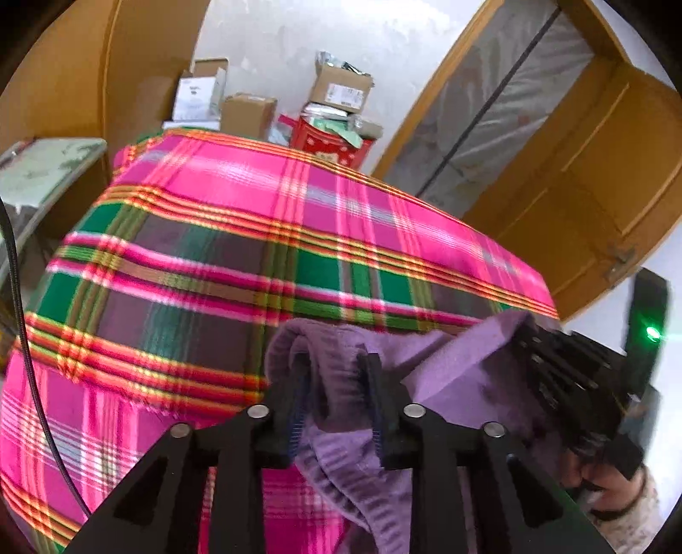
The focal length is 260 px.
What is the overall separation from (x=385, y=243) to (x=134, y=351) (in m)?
0.250

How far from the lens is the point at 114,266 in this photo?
0.137 metres

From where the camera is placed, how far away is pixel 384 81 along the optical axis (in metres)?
0.780

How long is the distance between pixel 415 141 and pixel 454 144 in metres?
0.244

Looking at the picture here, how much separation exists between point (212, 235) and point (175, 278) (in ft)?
0.165

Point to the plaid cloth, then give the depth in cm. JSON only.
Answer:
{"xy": [238, 239], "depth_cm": 20.2}

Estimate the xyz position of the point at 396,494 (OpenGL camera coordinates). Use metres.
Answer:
(0.033, -0.117, -0.117)

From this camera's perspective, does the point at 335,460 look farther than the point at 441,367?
No

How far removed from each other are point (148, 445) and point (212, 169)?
25.2 cm

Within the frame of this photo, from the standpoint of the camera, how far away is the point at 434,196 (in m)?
1.582

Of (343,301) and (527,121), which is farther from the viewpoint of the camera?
(527,121)

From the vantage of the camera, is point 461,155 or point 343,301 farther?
point 461,155

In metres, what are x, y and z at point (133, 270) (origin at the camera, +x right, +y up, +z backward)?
(-0.148, 0.016, -0.146)

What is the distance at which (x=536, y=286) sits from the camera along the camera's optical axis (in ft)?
1.437

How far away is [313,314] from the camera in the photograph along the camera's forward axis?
195mm

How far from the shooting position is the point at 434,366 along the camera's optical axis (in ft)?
0.489

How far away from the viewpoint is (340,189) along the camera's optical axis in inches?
11.87

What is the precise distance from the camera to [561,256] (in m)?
0.869
